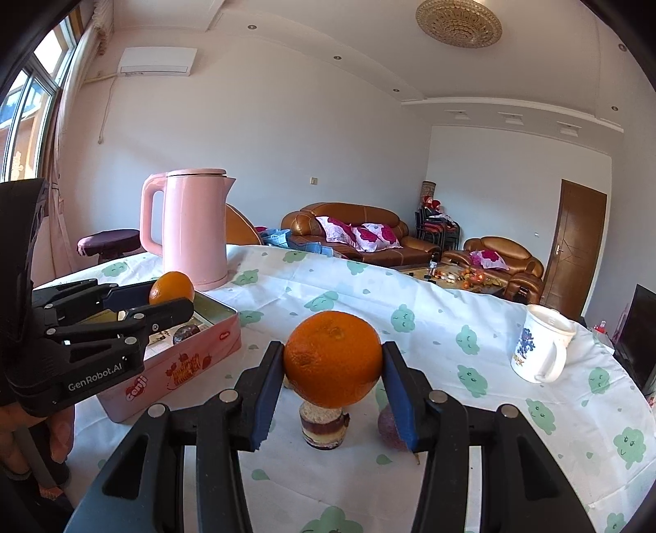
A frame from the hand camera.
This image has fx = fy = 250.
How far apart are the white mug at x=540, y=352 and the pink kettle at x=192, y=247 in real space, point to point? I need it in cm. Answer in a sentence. The distance of the white mug at x=540, y=352 from the pink kettle at x=192, y=247 is about 58.8 cm.
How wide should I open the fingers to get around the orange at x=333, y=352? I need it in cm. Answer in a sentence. Side to side, the width of the orange at x=333, y=352 is about 4.3 cm.
